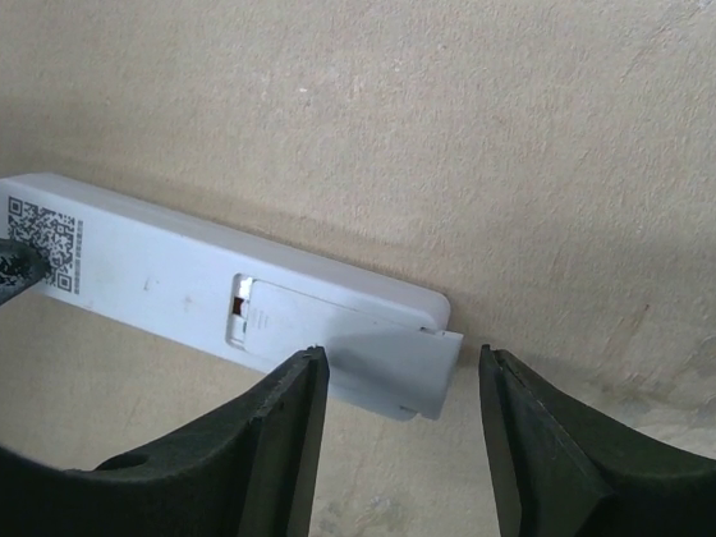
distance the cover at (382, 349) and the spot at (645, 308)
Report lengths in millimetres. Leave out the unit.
75
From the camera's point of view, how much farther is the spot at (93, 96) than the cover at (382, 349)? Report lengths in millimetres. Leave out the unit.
36
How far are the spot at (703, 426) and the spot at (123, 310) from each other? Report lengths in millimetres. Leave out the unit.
179
